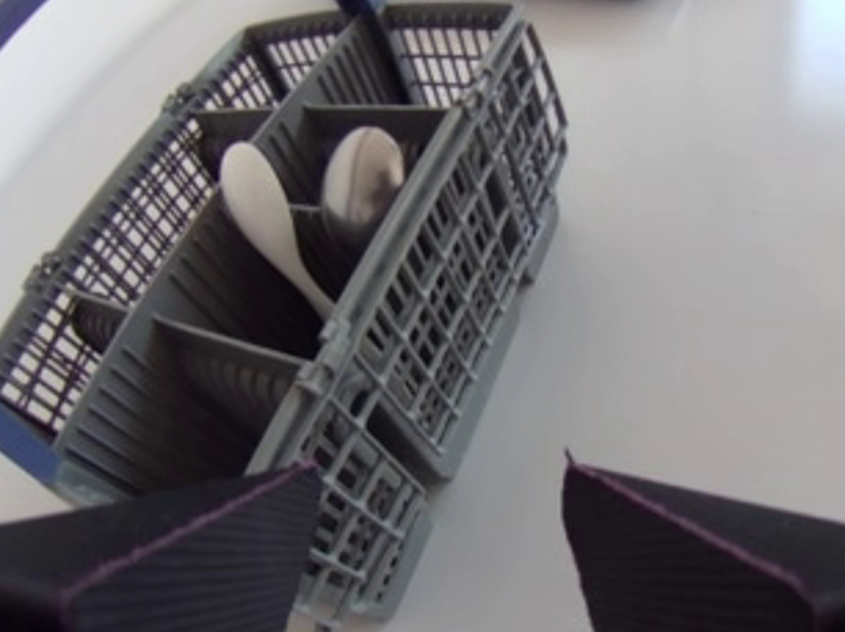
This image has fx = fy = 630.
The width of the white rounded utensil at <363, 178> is 23mm.
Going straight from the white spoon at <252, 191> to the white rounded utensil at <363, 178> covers 40mm.
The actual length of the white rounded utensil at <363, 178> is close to 34mm.
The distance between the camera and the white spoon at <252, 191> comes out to 193mm.
